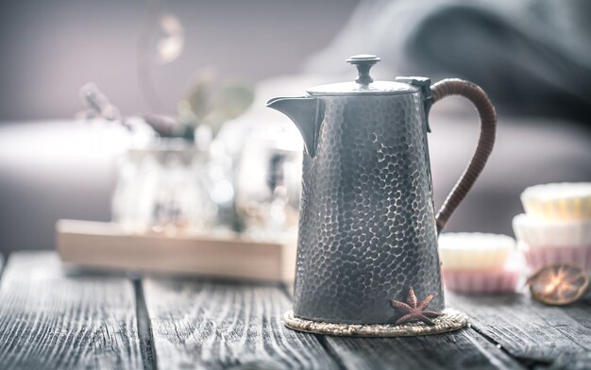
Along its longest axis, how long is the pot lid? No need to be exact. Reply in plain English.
The physical length of the pot lid comes to roughly 9 cm.
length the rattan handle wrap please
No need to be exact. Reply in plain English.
Measured along its longest side, the rattan handle wrap is about 12 cm.
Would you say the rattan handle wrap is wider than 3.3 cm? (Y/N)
Y
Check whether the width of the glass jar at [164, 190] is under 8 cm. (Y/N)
N
